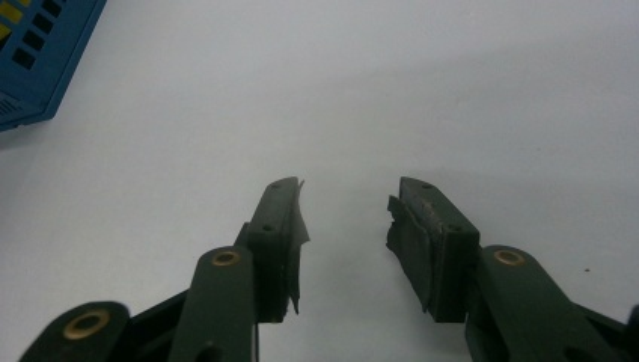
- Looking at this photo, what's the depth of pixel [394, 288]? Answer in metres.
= 0.108
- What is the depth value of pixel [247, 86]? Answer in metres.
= 0.174
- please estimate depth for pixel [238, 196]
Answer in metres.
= 0.148
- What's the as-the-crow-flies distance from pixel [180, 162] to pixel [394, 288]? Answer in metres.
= 0.126
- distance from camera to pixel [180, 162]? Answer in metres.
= 0.173
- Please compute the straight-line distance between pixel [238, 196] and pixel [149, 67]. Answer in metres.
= 0.137
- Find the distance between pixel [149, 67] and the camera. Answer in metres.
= 0.222
